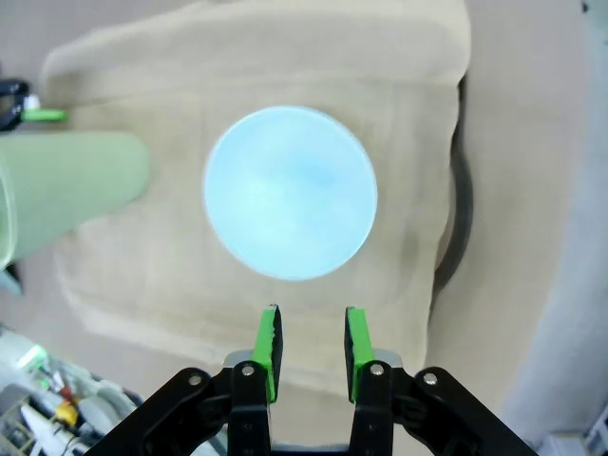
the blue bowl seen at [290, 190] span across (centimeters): 11.5
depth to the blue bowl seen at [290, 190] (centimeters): 21.8
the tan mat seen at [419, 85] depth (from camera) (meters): 0.220
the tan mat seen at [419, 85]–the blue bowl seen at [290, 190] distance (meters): 0.119
